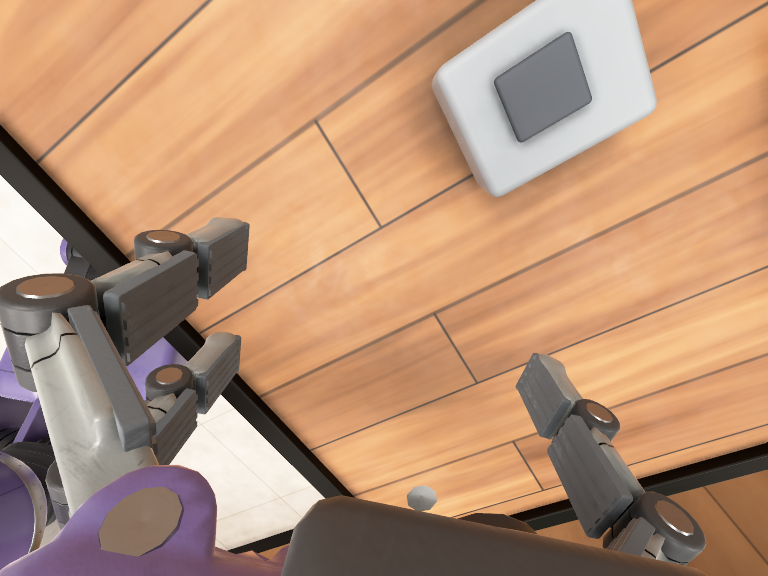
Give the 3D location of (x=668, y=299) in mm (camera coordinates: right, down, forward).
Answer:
(290, 12, 347)

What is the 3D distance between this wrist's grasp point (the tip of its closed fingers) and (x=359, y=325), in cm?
23.2

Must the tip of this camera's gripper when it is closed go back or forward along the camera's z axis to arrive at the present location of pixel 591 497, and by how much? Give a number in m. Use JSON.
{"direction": "back", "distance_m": 0.050}

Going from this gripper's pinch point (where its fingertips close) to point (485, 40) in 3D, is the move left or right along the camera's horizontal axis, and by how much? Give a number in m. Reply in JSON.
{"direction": "right", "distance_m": 0.063}

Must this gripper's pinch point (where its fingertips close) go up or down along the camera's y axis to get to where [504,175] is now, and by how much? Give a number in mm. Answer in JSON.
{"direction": "up", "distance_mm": 104}

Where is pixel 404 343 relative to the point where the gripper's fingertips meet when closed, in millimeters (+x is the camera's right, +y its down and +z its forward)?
(22, 41, 236)

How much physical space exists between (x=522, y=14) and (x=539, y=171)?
9.6 centimetres

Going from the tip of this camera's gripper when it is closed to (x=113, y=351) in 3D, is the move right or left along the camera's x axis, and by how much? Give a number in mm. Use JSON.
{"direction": "left", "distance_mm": 49}

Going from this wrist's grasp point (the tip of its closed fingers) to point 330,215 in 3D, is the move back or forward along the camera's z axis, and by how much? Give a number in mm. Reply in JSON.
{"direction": "forward", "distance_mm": 177}

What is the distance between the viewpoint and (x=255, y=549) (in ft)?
6.409

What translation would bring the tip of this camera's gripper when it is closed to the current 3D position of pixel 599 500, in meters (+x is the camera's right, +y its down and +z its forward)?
(0.061, 0.040, -0.054)

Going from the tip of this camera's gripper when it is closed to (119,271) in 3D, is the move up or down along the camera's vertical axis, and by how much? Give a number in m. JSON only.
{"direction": "up", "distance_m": 0.026}

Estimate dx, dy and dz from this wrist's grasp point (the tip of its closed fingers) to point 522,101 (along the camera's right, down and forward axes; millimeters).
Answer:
(89, -143, 69)

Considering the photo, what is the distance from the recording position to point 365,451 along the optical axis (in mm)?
469

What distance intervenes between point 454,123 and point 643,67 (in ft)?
0.393

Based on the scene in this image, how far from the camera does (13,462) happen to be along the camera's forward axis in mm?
497

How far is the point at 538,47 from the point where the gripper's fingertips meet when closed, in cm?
20.8

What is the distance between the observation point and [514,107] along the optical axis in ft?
0.733

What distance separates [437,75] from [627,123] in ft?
0.436

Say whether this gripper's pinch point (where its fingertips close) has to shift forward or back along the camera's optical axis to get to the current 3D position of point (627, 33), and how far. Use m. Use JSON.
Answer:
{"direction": "forward", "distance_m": 0.056}
